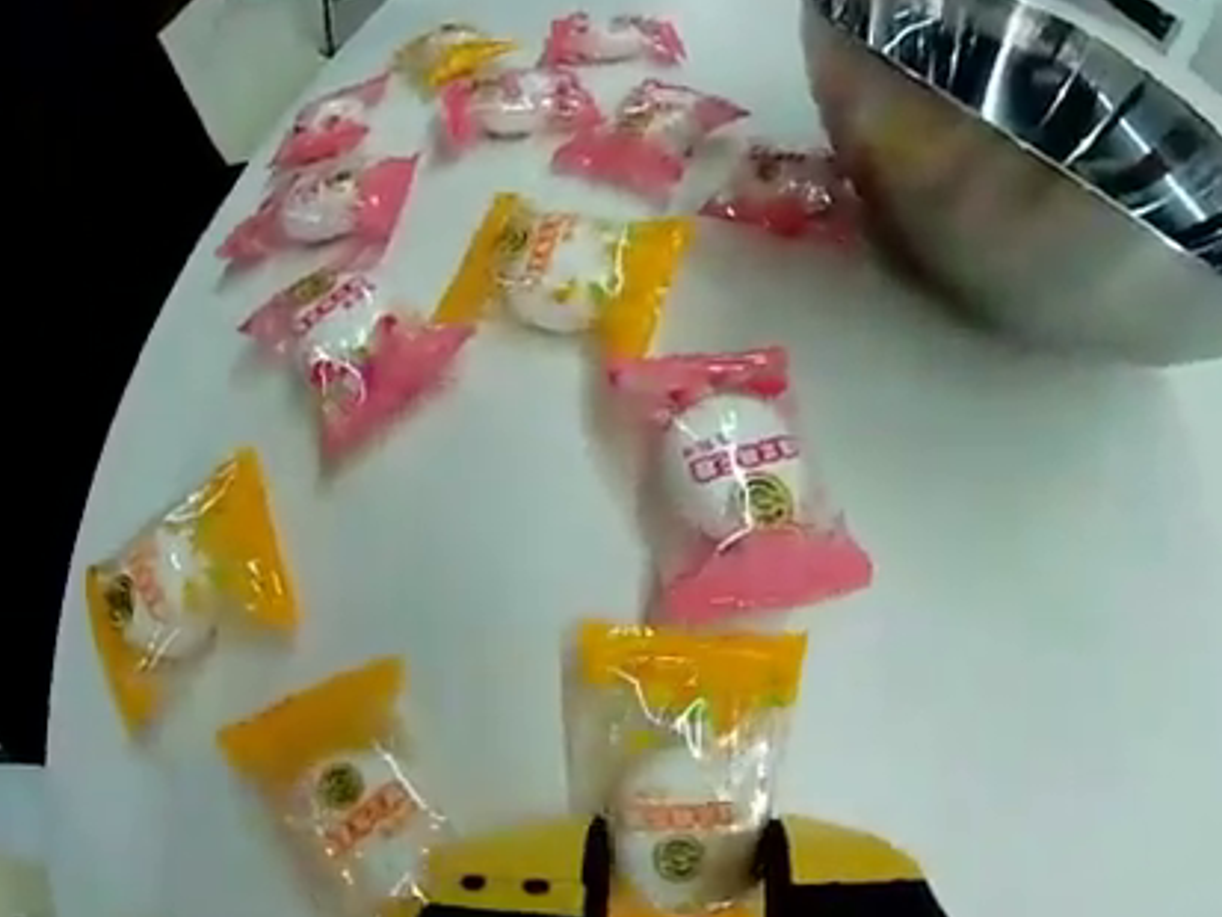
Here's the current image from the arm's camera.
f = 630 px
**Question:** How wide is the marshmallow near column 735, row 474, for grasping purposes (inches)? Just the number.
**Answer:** 1.3

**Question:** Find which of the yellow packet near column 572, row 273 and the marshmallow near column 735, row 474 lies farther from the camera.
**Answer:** yellow packet

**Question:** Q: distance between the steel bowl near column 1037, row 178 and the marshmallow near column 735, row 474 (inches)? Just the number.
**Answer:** 3.7

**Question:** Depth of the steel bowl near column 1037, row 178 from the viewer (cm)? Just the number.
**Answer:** 9.9

